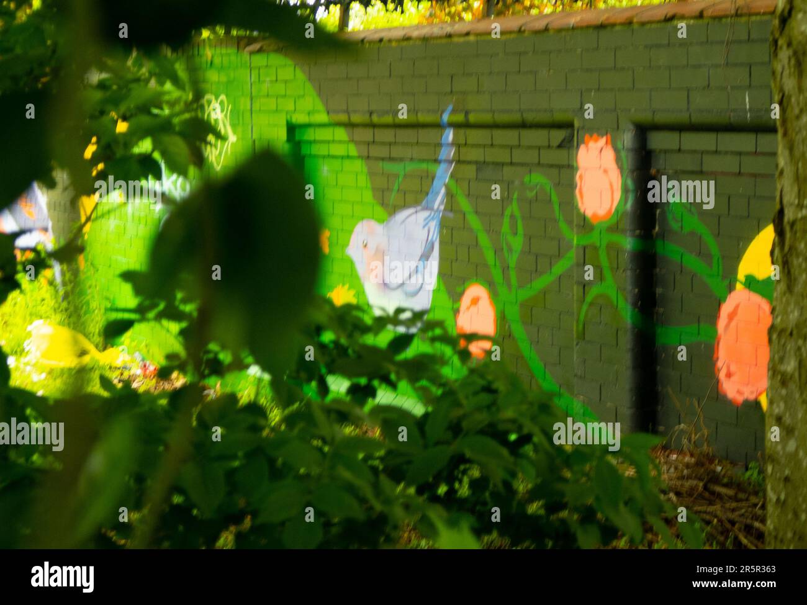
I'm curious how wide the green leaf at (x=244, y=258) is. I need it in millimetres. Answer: About 71 millimetres.
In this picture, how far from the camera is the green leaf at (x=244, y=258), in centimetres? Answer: About 62.8 centimetres.
